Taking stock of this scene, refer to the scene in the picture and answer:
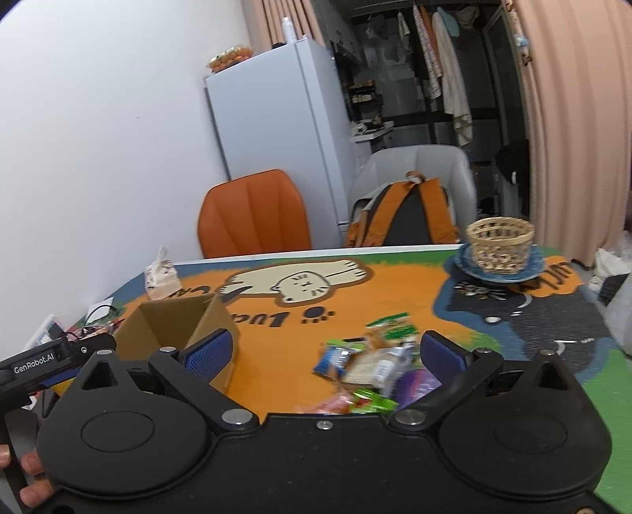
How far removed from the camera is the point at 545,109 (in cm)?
102.8

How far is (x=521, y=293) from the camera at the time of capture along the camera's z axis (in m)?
0.374

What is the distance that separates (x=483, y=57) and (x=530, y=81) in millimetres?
1850

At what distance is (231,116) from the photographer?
3.803 ft

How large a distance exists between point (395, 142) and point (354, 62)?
1075 millimetres

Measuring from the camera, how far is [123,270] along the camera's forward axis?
2.687ft

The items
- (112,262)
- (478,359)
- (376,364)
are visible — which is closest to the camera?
(478,359)

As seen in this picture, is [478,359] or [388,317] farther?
[388,317]

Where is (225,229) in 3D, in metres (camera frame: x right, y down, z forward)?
(-0.420, -0.132, 1.196)

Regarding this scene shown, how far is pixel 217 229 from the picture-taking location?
117.3 cm

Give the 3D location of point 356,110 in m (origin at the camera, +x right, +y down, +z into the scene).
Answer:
(0.332, -1.601, 2.845)

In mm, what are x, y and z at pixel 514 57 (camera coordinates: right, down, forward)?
(1513, -1625, 1566)

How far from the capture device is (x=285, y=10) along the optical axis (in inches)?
47.31

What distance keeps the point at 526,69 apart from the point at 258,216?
1.514 metres

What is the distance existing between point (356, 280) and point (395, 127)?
2886 millimetres

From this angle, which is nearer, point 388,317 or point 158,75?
point 388,317

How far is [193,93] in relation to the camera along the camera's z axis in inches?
42.72

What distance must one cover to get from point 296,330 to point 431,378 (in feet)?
0.738

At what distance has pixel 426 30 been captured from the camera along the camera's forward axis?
1740mm

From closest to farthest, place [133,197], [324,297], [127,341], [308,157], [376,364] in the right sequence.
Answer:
[376,364], [127,341], [324,297], [133,197], [308,157]

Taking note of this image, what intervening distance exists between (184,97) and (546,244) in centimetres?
200.1

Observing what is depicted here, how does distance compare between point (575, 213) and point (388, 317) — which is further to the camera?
point (575, 213)

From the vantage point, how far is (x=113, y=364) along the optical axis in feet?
0.224
